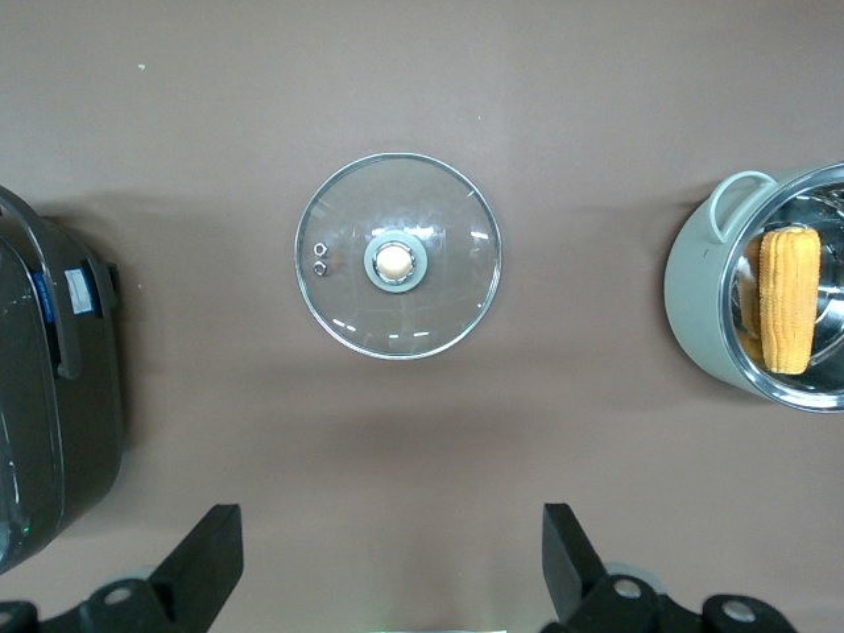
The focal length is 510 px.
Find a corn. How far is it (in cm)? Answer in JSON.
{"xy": [789, 251], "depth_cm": 48.8}
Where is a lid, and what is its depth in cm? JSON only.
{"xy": [397, 238], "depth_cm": 57.0}
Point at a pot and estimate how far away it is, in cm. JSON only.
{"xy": [754, 203], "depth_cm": 47.2}
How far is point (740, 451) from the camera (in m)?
0.638
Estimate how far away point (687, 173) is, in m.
0.585
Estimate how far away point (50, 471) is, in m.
0.484
